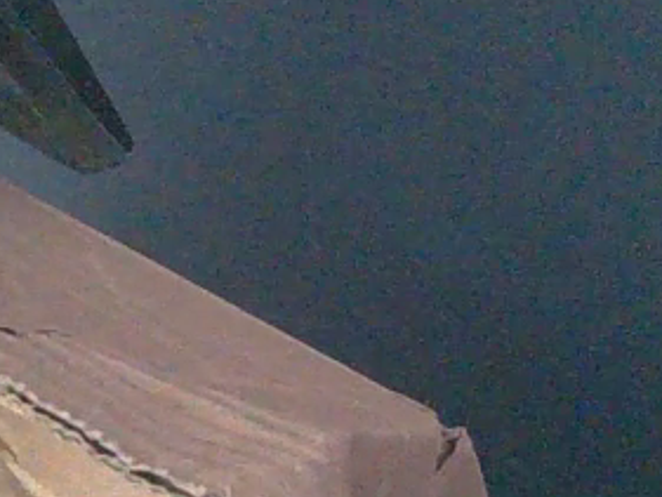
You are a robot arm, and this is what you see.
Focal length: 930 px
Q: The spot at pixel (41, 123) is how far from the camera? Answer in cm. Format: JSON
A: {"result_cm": 16.2}
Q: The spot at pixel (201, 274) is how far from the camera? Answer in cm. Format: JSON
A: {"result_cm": 26.3}
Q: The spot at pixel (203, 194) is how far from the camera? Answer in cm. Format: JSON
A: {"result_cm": 27.5}
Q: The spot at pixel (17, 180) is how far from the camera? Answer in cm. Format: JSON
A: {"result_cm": 29.3}
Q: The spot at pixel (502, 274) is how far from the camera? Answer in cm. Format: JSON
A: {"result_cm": 24.4}
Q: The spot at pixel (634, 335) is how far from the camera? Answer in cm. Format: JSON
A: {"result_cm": 22.9}
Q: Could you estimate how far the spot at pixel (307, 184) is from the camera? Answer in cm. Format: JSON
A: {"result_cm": 26.9}
